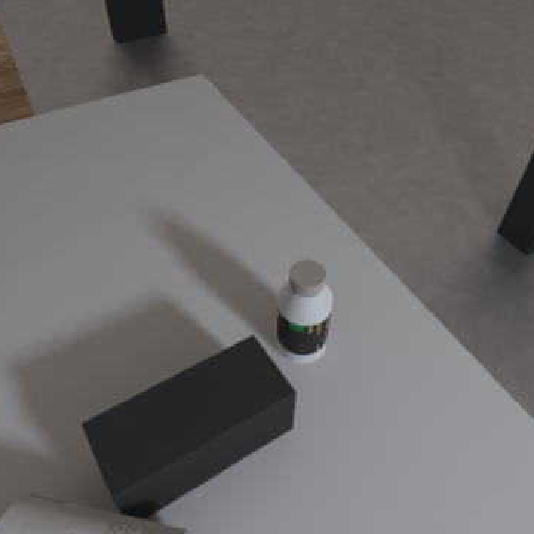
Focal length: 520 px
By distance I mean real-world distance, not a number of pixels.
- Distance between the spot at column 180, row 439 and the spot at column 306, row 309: 6 inches
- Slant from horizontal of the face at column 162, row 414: 0 deg
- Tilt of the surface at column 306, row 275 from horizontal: 0 deg
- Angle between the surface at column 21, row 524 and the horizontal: 14 deg
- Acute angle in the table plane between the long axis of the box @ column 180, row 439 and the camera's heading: 57 deg
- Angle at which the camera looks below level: 48 deg
